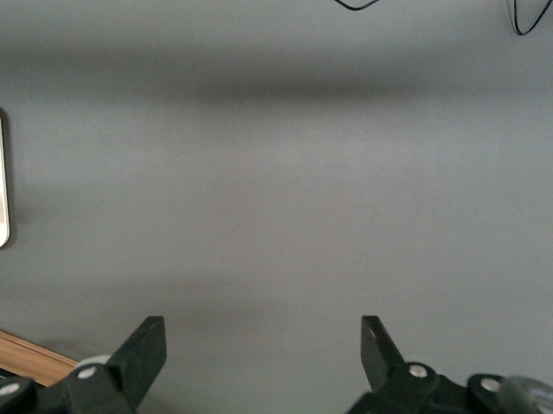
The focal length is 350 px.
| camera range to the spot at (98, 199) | 59.4 cm. |
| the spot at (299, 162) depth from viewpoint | 59.2 cm. |
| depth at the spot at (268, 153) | 58.9 cm. |
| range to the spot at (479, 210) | 61.2 cm. |
